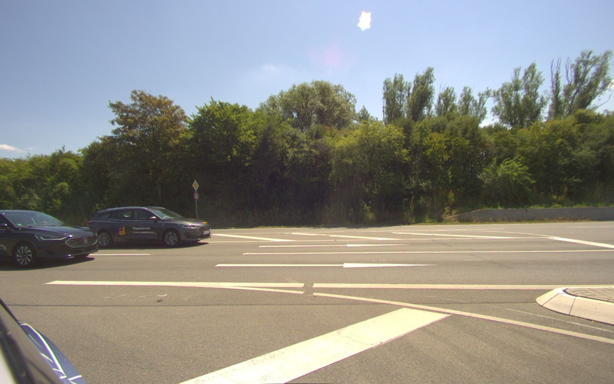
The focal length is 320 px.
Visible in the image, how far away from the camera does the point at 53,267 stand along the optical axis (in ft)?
26.5

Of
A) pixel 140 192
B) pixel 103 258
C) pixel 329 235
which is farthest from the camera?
pixel 140 192

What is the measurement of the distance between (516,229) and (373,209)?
936 cm

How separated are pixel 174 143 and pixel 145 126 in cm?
230

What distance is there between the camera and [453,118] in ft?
90.6

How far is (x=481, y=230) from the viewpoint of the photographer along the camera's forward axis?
15.1 m

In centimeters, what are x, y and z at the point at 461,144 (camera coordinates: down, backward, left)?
(-333, -2354, -1175)

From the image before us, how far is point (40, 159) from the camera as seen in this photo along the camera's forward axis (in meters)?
31.6

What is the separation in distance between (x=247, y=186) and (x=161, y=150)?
22.1ft

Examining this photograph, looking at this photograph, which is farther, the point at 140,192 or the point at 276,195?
the point at 140,192

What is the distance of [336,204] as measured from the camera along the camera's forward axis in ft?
78.3

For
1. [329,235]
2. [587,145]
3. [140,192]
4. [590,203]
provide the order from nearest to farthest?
1. [329,235]
2. [590,203]
3. [587,145]
4. [140,192]

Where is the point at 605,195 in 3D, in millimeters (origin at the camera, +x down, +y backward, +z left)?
(290, -21525, -20488)

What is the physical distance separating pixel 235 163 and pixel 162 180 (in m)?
5.93

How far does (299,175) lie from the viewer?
24.2 metres

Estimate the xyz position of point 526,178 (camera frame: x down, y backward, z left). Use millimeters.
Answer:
(-802, -21569, -15150)

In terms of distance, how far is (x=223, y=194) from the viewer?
26080 mm

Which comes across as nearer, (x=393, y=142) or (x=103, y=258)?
(x=103, y=258)

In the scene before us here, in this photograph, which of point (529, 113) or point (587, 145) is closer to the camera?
point (587, 145)

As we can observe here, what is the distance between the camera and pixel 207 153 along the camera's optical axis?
25856mm

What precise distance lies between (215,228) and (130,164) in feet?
24.4

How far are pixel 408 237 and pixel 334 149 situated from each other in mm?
10410

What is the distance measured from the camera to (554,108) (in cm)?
3240
